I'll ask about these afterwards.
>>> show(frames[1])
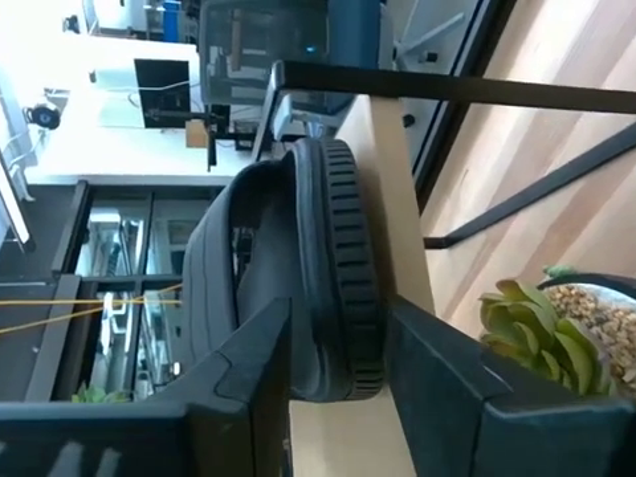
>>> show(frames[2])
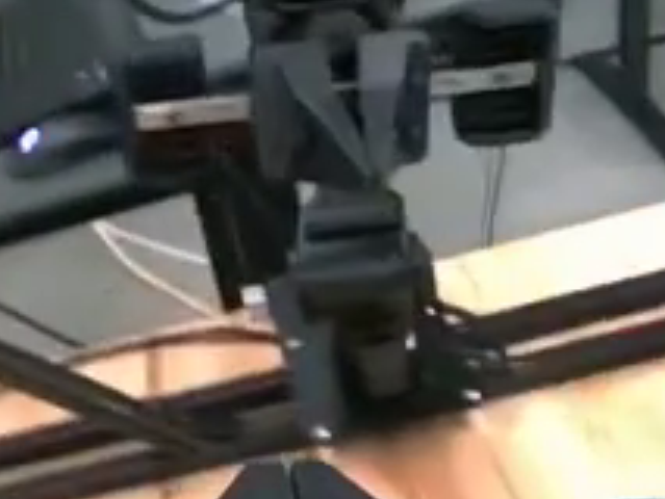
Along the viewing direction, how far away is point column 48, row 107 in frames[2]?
113.9 cm
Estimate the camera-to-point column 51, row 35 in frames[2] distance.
135.9 cm
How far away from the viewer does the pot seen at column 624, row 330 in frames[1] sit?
15.6 cm
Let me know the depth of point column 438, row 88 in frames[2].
45.8 cm
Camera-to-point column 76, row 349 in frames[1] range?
365.9 cm
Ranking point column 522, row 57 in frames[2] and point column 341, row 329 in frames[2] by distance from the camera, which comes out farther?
Point column 341, row 329 in frames[2]
